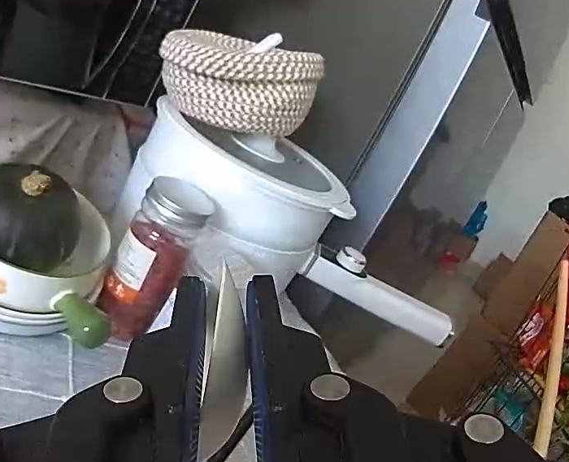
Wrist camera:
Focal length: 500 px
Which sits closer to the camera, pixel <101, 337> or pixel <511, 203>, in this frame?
pixel <101, 337>
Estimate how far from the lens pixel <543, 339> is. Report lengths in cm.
61.5cm
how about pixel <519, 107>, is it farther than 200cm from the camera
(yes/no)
no
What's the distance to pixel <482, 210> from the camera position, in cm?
262.9cm
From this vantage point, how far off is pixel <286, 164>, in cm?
54.9cm
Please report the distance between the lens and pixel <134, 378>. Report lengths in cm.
8.2cm
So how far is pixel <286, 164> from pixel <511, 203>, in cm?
243.5cm
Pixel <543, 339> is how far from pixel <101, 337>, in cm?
56.5cm
